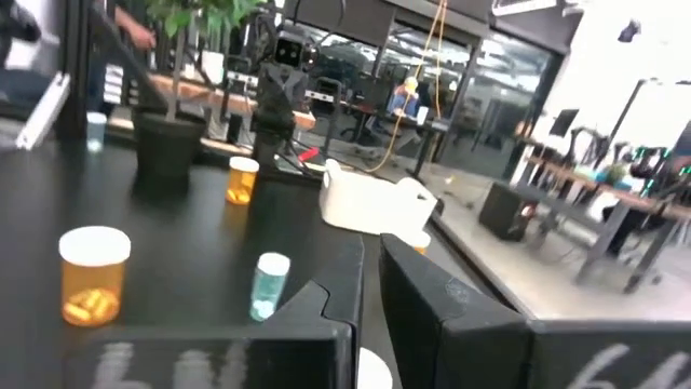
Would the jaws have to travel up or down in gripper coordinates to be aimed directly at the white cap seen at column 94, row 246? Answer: down
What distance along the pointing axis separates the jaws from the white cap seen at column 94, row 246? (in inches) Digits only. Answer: 5.6
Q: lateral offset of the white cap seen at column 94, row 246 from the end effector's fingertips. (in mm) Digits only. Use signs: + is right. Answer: -203
